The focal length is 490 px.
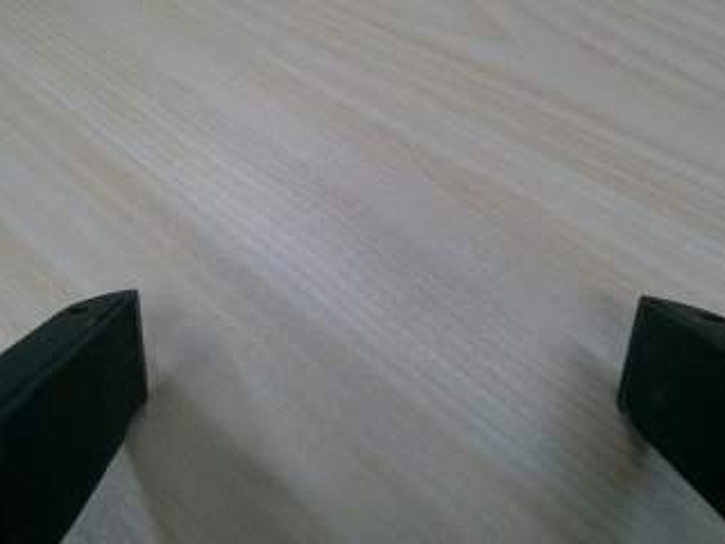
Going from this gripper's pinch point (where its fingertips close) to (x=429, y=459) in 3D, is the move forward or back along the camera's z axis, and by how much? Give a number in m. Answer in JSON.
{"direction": "back", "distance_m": 0.019}

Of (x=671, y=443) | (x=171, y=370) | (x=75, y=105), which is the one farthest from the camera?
(x=75, y=105)

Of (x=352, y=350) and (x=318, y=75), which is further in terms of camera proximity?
(x=318, y=75)

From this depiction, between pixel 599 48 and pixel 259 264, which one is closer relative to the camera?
pixel 259 264

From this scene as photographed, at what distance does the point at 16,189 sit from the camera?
11.6 centimetres

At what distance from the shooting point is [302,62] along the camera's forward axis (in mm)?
139

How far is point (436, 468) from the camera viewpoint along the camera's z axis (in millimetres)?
93

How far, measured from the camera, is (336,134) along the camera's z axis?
128 millimetres

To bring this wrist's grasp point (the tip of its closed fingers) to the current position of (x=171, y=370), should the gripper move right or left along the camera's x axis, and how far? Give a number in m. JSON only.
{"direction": "left", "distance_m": 0.041}

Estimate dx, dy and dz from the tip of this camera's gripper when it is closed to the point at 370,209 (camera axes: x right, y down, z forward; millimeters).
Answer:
(0, -21, 5)

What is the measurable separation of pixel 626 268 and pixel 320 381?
73 mm

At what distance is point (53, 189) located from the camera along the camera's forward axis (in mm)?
116

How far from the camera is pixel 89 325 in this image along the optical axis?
6.6cm

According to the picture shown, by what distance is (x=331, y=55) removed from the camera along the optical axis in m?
0.141

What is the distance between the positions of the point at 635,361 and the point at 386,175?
0.221ft

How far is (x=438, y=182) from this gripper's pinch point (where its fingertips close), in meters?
0.034

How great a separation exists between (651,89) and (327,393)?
0.122 m

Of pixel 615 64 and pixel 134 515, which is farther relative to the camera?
pixel 615 64

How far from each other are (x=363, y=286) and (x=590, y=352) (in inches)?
1.93

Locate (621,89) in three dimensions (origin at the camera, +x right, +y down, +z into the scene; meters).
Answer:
(0.072, -0.051, 0.140)

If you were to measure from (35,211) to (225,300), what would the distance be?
0.054 metres

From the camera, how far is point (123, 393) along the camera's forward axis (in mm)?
75

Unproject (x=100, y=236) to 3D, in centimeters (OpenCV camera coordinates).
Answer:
(-6.1, -0.8, 11.1)

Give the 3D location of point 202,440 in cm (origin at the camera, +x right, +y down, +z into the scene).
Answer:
(-3.1, 3.2, 9.3)

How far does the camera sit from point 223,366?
9.9cm

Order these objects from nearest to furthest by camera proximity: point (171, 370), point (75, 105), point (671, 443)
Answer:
point (671, 443)
point (171, 370)
point (75, 105)

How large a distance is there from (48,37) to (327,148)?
0.307ft
